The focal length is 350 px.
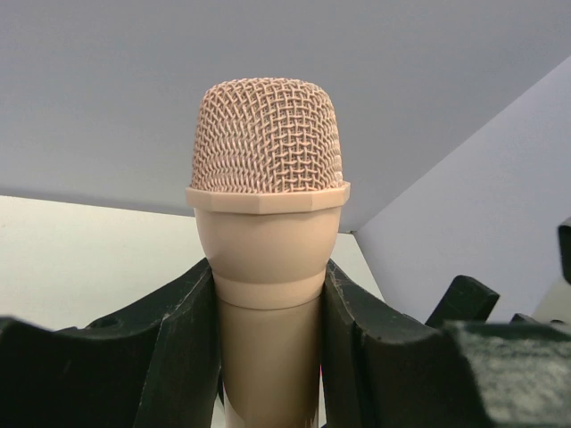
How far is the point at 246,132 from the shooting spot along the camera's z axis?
0.079 m

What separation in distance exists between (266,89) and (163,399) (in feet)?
0.229

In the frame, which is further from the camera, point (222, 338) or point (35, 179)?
point (35, 179)

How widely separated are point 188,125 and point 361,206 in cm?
54.1

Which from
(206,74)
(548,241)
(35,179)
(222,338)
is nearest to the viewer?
(222,338)

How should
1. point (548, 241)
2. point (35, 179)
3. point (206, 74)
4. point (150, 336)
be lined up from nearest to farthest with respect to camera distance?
point (150, 336), point (206, 74), point (35, 179), point (548, 241)

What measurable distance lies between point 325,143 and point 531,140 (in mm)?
828

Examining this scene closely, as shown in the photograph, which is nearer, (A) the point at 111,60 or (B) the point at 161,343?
(B) the point at 161,343

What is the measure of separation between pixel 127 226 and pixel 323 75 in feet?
1.364

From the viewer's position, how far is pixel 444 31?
0.536 m

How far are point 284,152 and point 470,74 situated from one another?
0.699 m

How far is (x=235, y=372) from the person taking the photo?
111 millimetres

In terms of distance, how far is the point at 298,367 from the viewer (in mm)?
108

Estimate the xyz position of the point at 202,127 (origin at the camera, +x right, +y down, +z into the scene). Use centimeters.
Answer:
(-1.9, -2.1, 8.4)

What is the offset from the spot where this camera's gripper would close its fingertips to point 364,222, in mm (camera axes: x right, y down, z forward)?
(239, -4, 869)

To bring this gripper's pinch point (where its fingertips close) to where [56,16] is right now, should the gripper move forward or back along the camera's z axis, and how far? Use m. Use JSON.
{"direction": "forward", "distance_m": 0.211}

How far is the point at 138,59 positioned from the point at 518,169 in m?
0.750

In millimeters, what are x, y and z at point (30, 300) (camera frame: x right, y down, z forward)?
(-338, 111, 464)

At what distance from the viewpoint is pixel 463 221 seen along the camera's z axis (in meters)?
0.815

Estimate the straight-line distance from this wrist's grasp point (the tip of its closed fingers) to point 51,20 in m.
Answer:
0.388

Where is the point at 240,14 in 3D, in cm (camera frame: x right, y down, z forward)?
(-5.2, -24.4, 41.7)

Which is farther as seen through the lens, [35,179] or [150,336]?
[35,179]

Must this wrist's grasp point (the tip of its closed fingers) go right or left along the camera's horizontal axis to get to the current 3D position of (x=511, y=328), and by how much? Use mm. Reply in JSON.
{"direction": "right", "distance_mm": 27}

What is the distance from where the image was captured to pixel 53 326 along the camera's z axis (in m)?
0.460

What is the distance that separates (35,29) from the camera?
0.364m

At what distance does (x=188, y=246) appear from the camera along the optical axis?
0.662 metres

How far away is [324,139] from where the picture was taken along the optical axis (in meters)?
0.083
